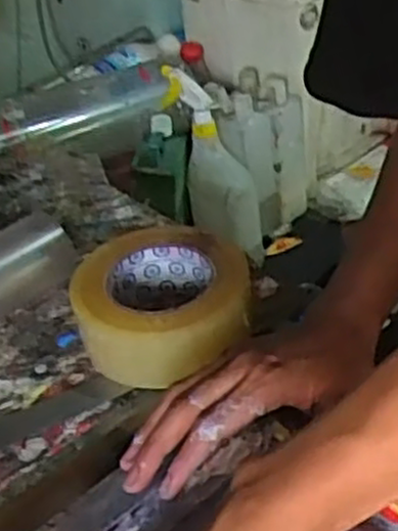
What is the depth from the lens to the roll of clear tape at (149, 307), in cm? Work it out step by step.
Edge pixels: (71, 307), (252, 307)
True span across the view ≈ 13.4 cm
Span in pixels = 252 − 71 = 181 px
Focal length ≈ 780 px
Distance from the camera = focal length × true span / span in pixels = 780 × 13.4 / 181 = 57.7 cm
